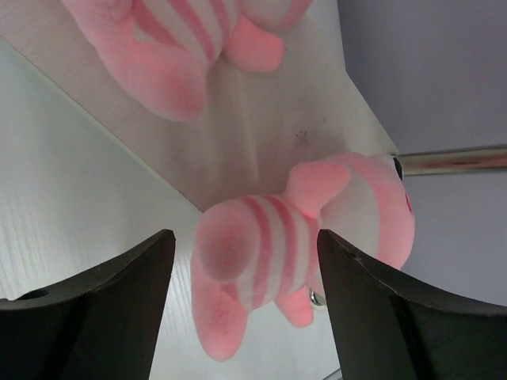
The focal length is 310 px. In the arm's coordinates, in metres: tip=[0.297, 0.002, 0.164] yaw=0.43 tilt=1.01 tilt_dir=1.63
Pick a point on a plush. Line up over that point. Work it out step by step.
Plush: at (254, 255)
Going straight down, the gripper lands at: (220, 230)
Gap right in the picture: about 0.018 m
Gap up in the picture: about -0.015 m
Picture right, in the arm's axes = (cos(yaw), sin(yaw)) = (cos(0.43), sin(0.43)) = (0.909, 0.417)
Picture up, in the arm's axes = (-sin(yaw), cos(yaw)) = (-0.417, 0.909)
Move = gap right * picture right + gap up * picture up = 0.018 * (0.909, 0.417) + (-0.015) * (-0.417, 0.909) = (0.023, -0.006) m
Target = tip + move = (0.297, 0.002) + (0.023, -0.006) = (0.320, -0.004) m
Length of the move = sqrt(0.023^2 + (-0.006)^2) = 0.024 m
Lined up before moving (within 0.02 m)? 0.024 >= 0.02, so no
